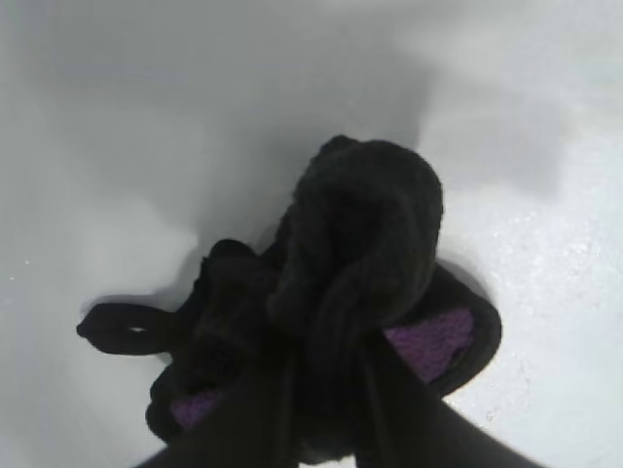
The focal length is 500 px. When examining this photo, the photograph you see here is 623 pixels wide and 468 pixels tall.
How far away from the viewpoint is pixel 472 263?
0.502ft

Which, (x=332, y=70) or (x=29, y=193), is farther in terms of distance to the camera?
(x=29, y=193)

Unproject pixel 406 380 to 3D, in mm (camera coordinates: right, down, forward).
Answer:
(15, 26, 81)

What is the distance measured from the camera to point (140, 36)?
145 millimetres

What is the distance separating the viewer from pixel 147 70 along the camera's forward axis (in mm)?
148

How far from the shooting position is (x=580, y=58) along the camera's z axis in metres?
0.131

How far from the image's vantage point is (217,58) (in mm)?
144

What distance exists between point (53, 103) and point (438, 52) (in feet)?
0.381

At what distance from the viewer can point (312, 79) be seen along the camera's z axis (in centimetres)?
14.2

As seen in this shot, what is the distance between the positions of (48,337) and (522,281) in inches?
6.56

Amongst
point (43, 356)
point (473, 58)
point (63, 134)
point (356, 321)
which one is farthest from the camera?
point (43, 356)

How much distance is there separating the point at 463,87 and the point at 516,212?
0.039m

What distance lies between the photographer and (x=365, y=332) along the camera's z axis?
3.98 inches

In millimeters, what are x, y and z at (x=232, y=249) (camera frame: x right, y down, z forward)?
(-26, 8, 159)

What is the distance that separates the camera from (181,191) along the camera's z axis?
0.159 m

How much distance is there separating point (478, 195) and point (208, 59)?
3.44 inches

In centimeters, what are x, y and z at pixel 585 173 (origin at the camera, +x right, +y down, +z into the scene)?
(7.5, -1.4, 14.0)

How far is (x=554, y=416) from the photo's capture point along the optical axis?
166 millimetres

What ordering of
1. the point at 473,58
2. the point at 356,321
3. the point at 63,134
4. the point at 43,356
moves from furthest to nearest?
the point at 43,356, the point at 63,134, the point at 473,58, the point at 356,321

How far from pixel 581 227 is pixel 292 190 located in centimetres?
8.5

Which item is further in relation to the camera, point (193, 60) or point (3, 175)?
point (3, 175)

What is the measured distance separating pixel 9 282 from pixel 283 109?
119mm
